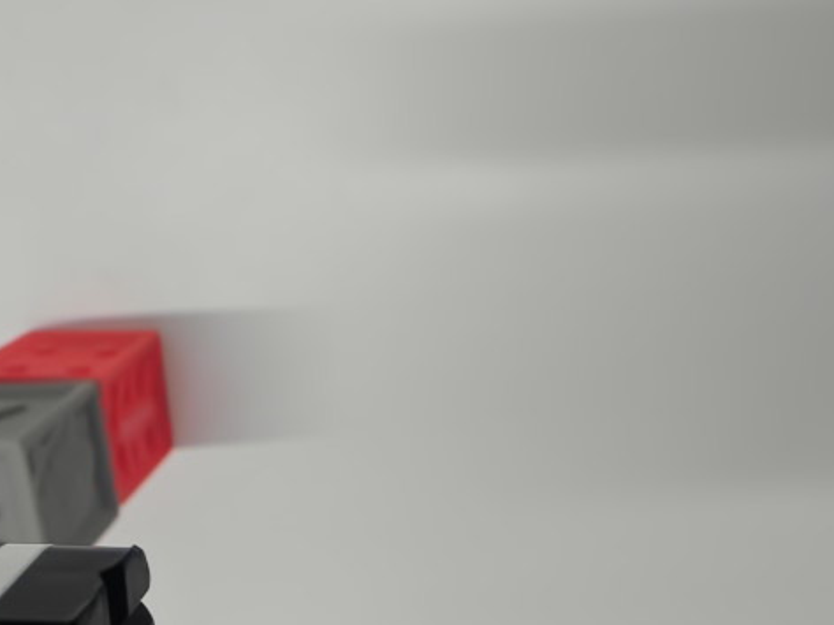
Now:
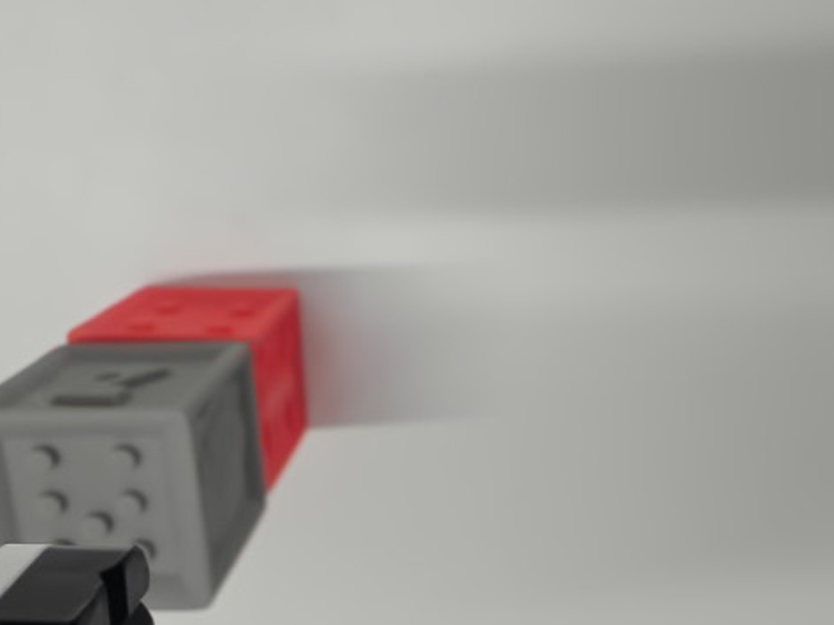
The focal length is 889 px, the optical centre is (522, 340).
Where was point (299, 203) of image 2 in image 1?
[157, 259]
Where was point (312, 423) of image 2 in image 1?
[177, 443]
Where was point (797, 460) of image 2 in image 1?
[591, 467]
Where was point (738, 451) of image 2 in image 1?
[541, 461]
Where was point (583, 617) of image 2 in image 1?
[421, 604]
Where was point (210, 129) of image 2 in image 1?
[78, 200]
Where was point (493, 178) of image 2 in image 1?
[318, 237]
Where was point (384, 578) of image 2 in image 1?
[248, 573]
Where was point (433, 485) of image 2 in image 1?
[285, 493]
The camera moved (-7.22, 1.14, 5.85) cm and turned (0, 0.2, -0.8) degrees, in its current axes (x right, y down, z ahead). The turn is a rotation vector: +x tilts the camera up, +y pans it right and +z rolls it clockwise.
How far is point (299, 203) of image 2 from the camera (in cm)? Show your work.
In image 1: (157, 259)
Lens distortion: small
With the camera's turn undone = (157, 259) rotated by (0, -0.2, 0.8) degrees = (155, 254)
Shift in x = 155 − 299 = -144 px
Pixels from centre = 155 − 522 = -367 px
Depth = (focal length × move right − pixels from centre × move ahead) / shift = (889 × (-7.22) − (-367) × 5.85) / (-144) = (-6418.58 − (-2146.95)) / (-144) = -4271.63 / (-144) = 29.7 cm
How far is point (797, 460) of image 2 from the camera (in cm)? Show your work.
In image 1: (591, 467)
Lens distortion: small
With the camera's turn undone = (591, 467) rotated by (0, -0.2, 0.8) degrees = (586, 468)
Shift in x = 586 − 797 = -211 px
Pixels from centre = 586 − 522 = 64 px
Depth = (focal length × move right − pixels from centre × move ahead) / shift = (889 × (-7.22) − 64 × 5.85) / (-211) = (-6418.58 − 374.4) / (-211) = -6792.98 / (-211) = 32.2 cm
